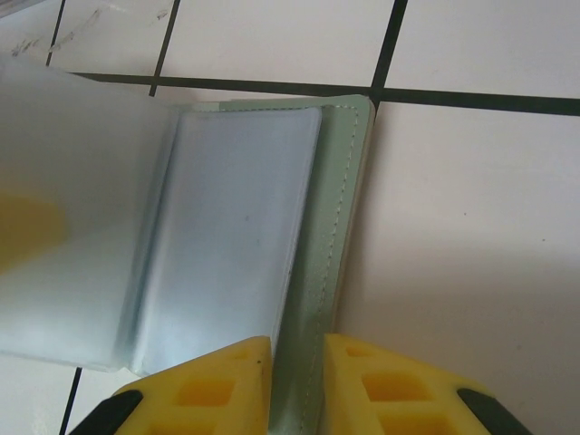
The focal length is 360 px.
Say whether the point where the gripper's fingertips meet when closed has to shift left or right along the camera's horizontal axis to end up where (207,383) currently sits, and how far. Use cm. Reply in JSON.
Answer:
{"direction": "left", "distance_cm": 1.8}

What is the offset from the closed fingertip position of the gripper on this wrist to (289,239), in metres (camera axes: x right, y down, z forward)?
(-0.002, -0.029, 0.007)

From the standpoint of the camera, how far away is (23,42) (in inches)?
8.74

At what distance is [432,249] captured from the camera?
90mm

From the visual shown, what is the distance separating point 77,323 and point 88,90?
78 millimetres

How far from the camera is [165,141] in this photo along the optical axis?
0.421 ft

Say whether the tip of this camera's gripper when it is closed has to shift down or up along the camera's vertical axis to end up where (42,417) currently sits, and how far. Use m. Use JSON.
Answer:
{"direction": "down", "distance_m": 0.057}

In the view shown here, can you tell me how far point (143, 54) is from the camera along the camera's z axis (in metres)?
0.159

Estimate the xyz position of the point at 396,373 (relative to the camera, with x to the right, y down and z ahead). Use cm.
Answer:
(2.1, 3.0, 7.0)

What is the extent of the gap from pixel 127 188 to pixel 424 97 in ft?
0.324

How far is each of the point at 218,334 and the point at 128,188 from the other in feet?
0.194

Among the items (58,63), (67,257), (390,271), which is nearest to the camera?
(390,271)

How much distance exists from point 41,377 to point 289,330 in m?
0.145

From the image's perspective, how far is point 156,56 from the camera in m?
0.155

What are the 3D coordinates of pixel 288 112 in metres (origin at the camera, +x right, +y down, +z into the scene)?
(0.000, -0.032, 0.105)

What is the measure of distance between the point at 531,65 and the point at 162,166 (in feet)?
0.373

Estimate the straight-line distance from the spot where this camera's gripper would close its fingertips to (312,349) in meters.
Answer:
0.005

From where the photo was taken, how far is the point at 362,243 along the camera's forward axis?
99 millimetres

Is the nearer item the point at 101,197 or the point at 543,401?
the point at 543,401

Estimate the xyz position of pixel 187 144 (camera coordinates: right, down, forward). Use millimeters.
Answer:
(-36, -27, 125)

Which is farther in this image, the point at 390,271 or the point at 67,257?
the point at 67,257

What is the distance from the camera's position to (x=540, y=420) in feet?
0.248

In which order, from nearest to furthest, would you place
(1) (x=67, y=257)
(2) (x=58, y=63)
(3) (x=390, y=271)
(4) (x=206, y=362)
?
(4) (x=206, y=362), (3) (x=390, y=271), (1) (x=67, y=257), (2) (x=58, y=63)

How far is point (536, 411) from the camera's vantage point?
0.249ft

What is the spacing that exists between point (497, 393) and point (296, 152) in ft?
0.252

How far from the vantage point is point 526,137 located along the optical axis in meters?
0.083

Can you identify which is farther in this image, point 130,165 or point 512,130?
point 130,165
